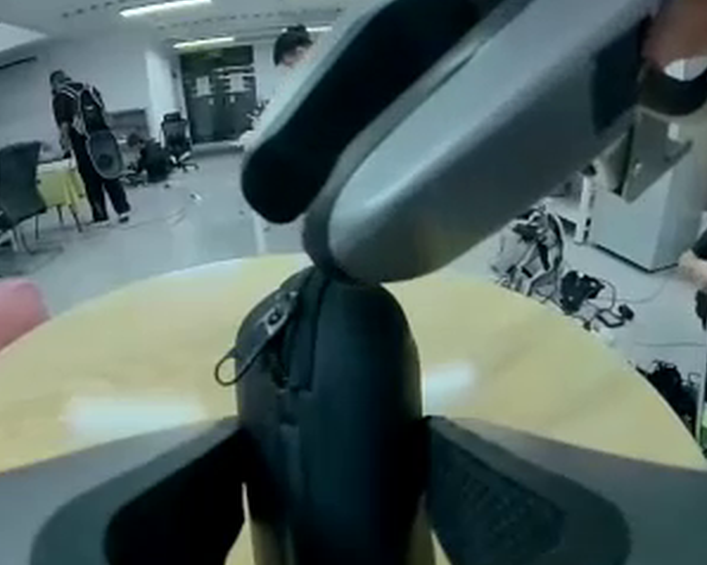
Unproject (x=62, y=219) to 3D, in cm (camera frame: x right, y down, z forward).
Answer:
(-336.5, -66.8, 336.8)

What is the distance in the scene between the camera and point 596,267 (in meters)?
2.078

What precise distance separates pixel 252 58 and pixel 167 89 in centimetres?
127.3

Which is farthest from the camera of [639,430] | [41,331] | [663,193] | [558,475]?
[663,193]

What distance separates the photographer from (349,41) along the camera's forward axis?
0.096 m

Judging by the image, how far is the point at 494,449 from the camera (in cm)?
8.6

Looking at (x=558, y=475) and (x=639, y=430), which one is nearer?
(x=558, y=475)

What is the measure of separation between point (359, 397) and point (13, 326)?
38.79 inches

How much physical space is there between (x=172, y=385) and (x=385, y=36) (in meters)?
0.283

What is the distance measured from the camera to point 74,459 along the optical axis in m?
0.070

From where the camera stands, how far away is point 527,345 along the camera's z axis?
12.06 inches

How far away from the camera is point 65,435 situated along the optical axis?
20.9 cm

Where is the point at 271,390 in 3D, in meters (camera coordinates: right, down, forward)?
(-0.024, 0.032, 0.101)

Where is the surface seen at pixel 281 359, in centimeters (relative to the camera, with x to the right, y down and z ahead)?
(-2.1, 2.2, 10.1)

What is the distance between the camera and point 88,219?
10.975 feet

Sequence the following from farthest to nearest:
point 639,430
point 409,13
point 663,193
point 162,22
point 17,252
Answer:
point 162,22 → point 17,252 → point 663,193 → point 639,430 → point 409,13

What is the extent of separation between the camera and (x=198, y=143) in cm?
451.1

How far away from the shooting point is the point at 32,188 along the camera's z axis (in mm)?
2213

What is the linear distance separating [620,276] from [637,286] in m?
0.127

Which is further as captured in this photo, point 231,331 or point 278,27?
point 278,27

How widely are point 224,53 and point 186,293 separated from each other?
514.0 centimetres

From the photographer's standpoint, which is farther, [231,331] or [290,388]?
[231,331]

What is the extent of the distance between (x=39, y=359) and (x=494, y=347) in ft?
1.423
